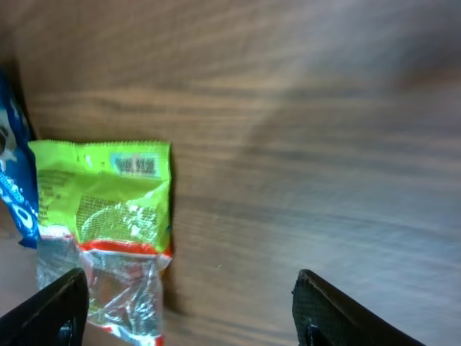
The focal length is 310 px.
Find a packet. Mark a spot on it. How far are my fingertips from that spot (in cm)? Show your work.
Where the fingertips would meet: pixel (188, 286), depth ≈ 9.5 cm
Packet: pixel (103, 181), depth ≈ 22.5 cm
Ahead = object depth − fingertip depth = 22.5 − 9.5 = 13.0 cm
Right of the fingertips ≈ -6.2 cm
Down from the fingertips ≈ -2.8 cm
Straight-line distance = √(ahead² + right² + down²) = √(13.0² + (-6.2)² + (-2.8)²) = 14.7 cm
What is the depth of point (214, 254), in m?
0.217
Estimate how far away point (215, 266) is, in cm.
22.0
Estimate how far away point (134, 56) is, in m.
0.192
